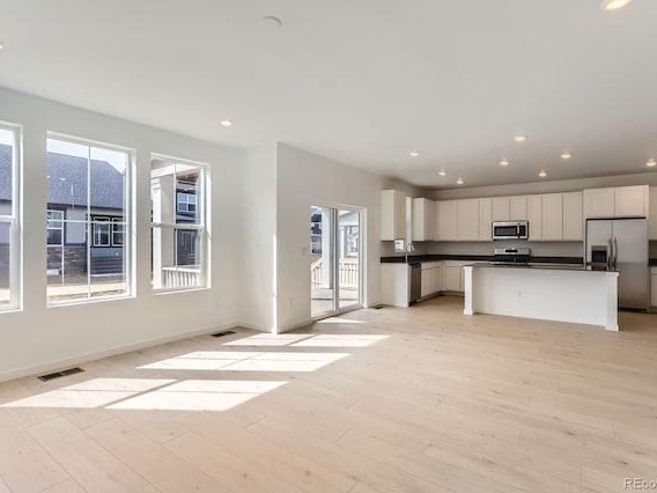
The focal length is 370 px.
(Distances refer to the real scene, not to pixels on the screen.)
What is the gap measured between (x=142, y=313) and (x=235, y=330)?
51.9 inches

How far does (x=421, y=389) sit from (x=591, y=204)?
6054mm

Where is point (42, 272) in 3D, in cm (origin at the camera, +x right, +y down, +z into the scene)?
(-278, 25, 357)

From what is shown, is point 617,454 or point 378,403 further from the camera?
point 378,403

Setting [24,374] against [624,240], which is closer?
[24,374]

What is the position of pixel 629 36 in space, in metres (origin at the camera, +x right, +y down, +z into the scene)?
(1.98, -1.38, 2.41)

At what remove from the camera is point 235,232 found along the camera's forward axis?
216 inches

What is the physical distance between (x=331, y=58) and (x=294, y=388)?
2709mm

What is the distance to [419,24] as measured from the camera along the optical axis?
7.57ft

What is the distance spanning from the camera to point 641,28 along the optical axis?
232 centimetres

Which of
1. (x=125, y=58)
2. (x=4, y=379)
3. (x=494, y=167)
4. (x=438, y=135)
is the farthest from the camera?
(x=494, y=167)

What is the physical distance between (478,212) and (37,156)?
7988 millimetres

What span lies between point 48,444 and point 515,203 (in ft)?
27.8

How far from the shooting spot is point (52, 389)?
124 inches

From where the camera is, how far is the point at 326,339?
4804 millimetres

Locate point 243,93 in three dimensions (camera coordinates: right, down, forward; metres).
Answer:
(-0.78, -1.40, 3.36)

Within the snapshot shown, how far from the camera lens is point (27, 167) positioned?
3460 millimetres

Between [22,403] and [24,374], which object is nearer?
[22,403]

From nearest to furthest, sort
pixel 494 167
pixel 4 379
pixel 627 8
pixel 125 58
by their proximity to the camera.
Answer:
1. pixel 627 8
2. pixel 125 58
3. pixel 4 379
4. pixel 494 167

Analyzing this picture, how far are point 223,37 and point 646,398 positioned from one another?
4.24 meters

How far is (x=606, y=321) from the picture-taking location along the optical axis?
5.37 meters

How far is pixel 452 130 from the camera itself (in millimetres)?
4445

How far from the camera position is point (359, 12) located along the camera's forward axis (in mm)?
2170
